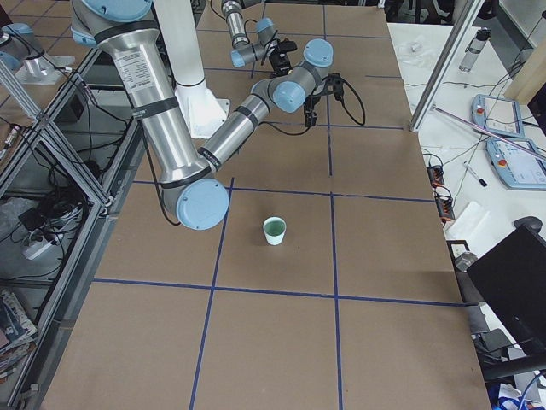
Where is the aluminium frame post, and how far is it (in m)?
(468, 14), 1.016 m
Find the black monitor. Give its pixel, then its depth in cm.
(508, 280), 83.9 cm
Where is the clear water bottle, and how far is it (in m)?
(476, 45), 1.814 m
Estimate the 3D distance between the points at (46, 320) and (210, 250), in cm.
122.5
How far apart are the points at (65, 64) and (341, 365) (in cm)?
201.6
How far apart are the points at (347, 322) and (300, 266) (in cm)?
22.7
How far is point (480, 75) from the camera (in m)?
1.877
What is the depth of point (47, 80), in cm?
168.4
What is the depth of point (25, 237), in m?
1.940
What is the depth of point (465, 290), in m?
1.049
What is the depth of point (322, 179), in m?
1.278
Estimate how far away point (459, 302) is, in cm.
99.4
